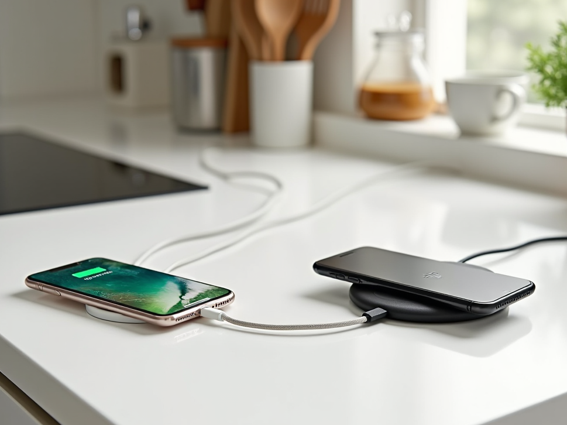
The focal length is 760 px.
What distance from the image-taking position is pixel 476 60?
157 cm

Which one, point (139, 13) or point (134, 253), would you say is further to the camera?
point (139, 13)

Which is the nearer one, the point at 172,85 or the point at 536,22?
the point at 536,22

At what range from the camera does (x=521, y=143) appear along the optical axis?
1.19 m

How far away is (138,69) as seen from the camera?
80.1 inches

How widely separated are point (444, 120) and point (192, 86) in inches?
22.1

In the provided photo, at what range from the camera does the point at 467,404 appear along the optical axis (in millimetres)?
484

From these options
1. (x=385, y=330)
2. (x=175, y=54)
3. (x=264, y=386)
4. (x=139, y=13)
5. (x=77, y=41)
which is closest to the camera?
(x=264, y=386)

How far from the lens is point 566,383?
511 mm

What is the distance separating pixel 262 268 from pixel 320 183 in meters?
0.43

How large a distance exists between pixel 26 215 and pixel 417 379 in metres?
0.64

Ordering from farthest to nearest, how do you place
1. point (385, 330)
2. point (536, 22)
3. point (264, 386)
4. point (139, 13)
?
1. point (139, 13)
2. point (536, 22)
3. point (385, 330)
4. point (264, 386)

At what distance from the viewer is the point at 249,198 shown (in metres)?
1.09

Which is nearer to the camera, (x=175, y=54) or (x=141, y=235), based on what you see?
(x=141, y=235)

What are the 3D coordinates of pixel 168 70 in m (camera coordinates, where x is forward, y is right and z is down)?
(2.10, -0.32, -0.39)

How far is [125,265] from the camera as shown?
2.34ft

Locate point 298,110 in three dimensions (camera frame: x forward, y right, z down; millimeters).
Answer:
(1480, 30, -197)

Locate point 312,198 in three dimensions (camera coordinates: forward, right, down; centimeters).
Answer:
(108, 4, -2)

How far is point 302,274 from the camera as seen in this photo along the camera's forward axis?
75cm

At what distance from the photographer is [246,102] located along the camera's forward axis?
1.65 m

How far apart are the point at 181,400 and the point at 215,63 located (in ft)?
4.11

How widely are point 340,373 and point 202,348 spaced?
0.11 m

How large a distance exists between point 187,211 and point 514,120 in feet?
1.86
